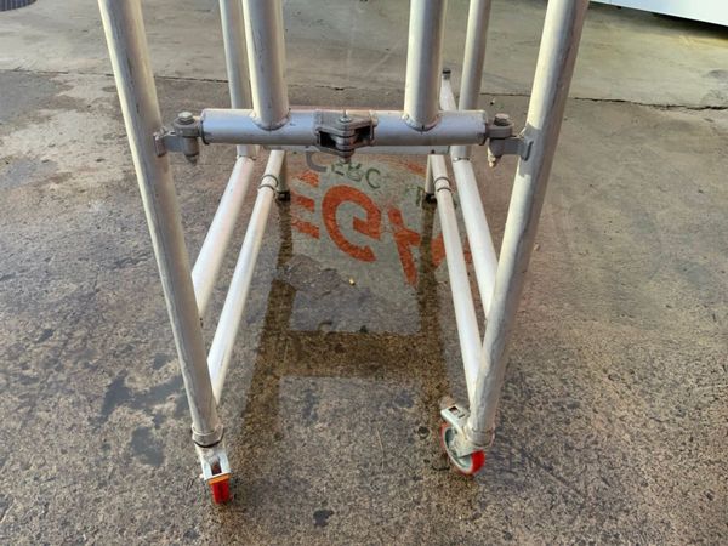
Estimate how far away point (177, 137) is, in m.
0.89
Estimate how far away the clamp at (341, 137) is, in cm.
90.6
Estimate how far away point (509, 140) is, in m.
0.91
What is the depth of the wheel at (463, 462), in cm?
143.7
